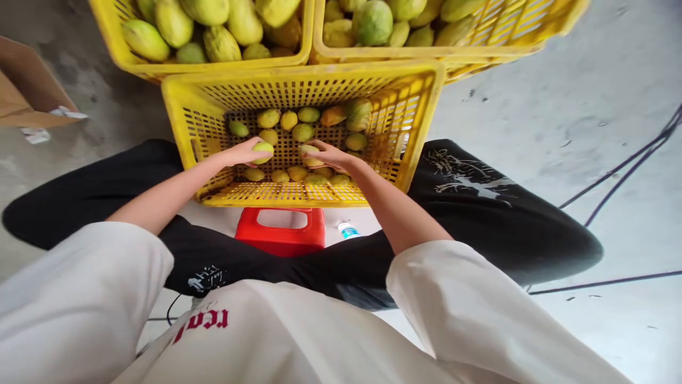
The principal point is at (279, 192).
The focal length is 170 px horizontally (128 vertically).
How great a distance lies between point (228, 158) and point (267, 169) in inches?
11.80

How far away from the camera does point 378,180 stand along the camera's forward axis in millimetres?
271

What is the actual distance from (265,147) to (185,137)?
0.175 meters

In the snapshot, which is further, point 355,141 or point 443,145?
point 355,141

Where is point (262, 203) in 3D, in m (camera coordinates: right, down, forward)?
(-0.042, 0.035, 0.412)

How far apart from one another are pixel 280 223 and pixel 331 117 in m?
0.535

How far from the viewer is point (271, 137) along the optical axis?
50.5 cm

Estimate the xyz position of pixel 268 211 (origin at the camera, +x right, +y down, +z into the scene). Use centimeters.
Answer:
(-4.2, 10.9, 70.6)

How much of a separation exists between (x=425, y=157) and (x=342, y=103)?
276 mm

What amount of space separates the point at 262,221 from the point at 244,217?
205 mm

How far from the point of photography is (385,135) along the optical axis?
1.374ft

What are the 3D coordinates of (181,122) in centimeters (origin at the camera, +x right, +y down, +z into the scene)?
(-20.4, -19.3, 34.6)

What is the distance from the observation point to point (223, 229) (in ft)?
2.425

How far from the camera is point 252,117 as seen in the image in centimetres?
53.8

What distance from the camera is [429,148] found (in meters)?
0.397

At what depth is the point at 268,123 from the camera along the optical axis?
1.607 ft

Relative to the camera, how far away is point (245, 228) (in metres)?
0.463

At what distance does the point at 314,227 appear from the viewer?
1.573 feet

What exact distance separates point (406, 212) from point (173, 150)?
18.41 inches
